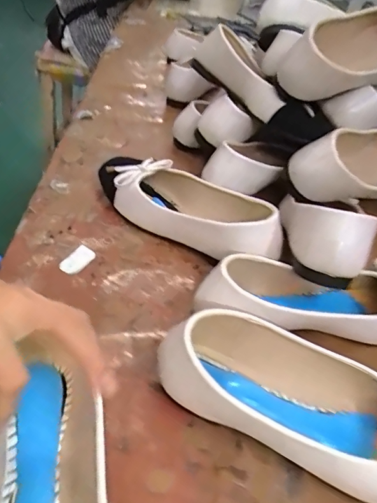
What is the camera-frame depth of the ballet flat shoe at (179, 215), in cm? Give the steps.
Edge pixels: (98, 169), (282, 248)
Actual span across the view ~ 22.1 cm
Apparent span = sqrt((282 - 98)**2 + (248 - 169)**2) = 200 px
Focal length ~ 420 px
Distance from the camera = focal length * actual span / apparent span = 420 * 22.1 / 200 = 46.4 cm
